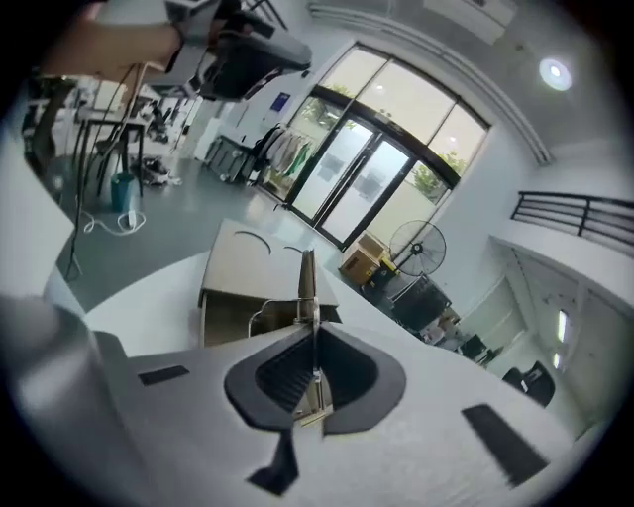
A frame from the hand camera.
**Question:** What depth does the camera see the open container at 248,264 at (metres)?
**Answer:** 0.232

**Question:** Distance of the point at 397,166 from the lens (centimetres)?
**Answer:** 251.6

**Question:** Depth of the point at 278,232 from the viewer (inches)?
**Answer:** 87.9

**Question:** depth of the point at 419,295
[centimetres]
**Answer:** 200.3

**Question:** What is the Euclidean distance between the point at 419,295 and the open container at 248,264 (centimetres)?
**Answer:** 254.2

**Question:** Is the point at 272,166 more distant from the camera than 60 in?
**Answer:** yes

